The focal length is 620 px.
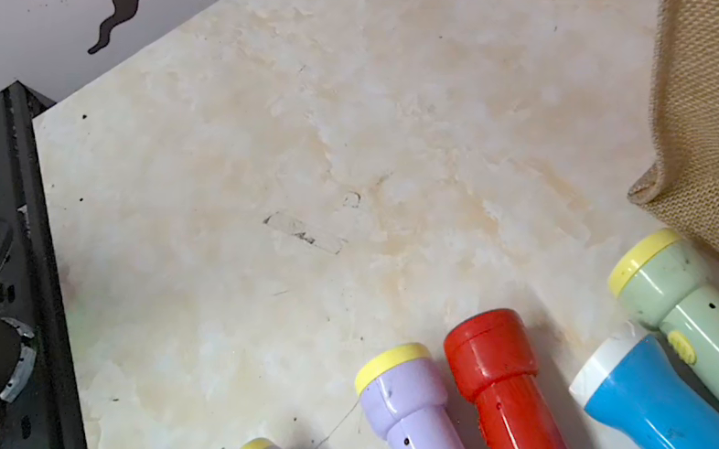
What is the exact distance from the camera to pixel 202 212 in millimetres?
482

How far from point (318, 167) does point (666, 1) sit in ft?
0.900

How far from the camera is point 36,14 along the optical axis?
61.6cm

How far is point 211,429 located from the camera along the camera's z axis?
392mm

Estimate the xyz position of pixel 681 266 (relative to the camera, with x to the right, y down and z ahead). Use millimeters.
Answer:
(160, 19, 296)

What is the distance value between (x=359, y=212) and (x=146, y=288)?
168 millimetres

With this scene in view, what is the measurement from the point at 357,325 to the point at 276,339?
0.055 meters

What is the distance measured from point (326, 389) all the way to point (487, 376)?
112mm

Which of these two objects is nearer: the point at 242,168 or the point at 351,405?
the point at 351,405

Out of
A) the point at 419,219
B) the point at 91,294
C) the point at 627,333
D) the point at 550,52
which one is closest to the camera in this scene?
the point at 627,333

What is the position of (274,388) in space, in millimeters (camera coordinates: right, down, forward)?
(-52, 95, 391)

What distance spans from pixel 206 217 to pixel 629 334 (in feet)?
1.033

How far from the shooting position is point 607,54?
422mm

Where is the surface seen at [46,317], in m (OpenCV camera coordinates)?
(-0.236, 0.065, 0.482)

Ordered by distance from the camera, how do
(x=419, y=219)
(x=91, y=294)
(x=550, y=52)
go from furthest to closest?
1. (x=91, y=294)
2. (x=550, y=52)
3. (x=419, y=219)

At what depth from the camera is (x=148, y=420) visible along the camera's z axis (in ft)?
1.349

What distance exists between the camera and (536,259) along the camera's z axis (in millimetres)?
371

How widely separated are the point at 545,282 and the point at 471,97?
0.149 meters

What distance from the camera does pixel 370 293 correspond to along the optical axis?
1.308 ft

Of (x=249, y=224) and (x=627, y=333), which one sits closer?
(x=627, y=333)

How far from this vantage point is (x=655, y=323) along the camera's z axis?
0.998 feet

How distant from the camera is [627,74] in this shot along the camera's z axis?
0.410 m

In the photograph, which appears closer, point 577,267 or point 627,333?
point 627,333
